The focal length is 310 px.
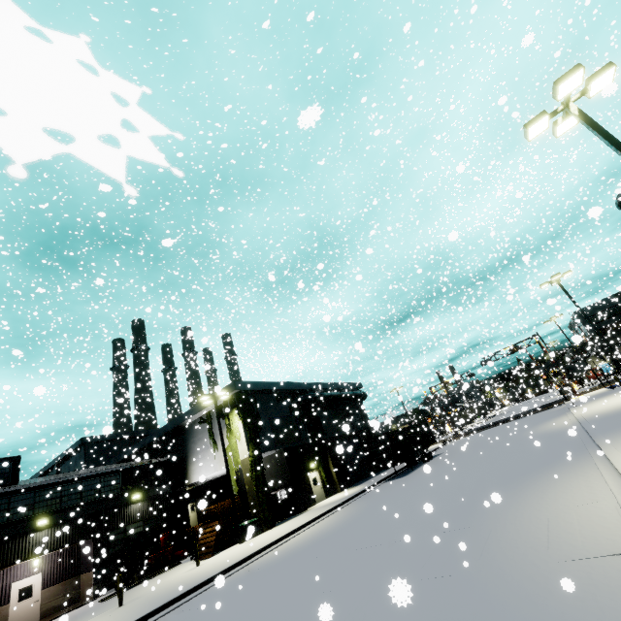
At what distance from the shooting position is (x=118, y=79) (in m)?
0.27

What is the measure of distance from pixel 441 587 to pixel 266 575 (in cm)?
819

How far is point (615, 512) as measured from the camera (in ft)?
22.0

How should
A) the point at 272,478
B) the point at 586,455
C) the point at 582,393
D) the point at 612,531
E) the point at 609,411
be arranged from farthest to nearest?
1. the point at 582,393
2. the point at 272,478
3. the point at 609,411
4. the point at 586,455
5. the point at 612,531

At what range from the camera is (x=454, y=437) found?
4919 cm

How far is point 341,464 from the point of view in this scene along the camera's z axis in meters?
32.0

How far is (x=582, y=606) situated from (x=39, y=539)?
2820cm

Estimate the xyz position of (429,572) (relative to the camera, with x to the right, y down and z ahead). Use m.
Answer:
(2.72, 6.00, 7.10)

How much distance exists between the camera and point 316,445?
3036cm

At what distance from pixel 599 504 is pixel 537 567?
126 inches

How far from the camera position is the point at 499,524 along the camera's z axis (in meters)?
8.42

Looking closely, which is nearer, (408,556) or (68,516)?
(408,556)

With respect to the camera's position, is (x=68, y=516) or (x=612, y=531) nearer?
(x=612, y=531)

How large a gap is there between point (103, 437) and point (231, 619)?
144 feet

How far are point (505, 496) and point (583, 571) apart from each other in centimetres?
636

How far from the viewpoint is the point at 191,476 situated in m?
27.7

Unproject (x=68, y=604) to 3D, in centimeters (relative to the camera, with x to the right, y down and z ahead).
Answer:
(-1613, 1956, 2069)

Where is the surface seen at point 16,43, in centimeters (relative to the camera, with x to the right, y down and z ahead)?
(-20, -18, 21)

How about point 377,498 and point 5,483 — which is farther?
point 5,483

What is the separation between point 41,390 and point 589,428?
2145 centimetres

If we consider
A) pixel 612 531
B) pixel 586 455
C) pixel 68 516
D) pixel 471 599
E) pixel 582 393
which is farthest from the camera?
pixel 582 393

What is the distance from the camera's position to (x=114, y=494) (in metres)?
24.1

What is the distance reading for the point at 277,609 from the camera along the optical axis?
8148mm
